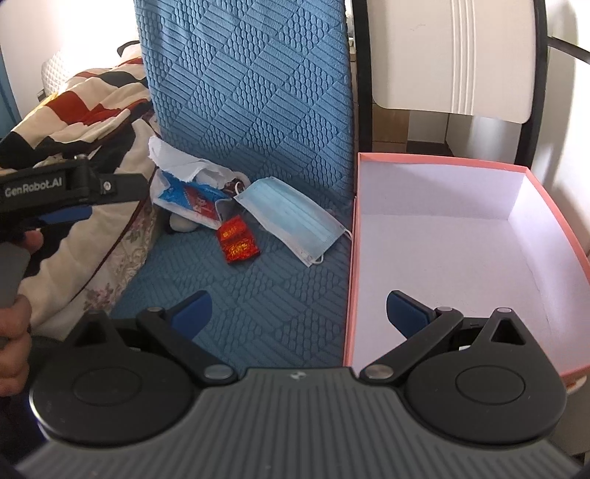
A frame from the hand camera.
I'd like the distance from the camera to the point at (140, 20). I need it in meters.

0.310 m

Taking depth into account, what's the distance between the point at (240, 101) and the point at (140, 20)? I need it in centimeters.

26.1 cm

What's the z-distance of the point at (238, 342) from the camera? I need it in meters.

0.315 m

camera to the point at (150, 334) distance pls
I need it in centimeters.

6.8 cm

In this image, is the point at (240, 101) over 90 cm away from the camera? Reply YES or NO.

NO

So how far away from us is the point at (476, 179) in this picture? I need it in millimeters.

376 mm

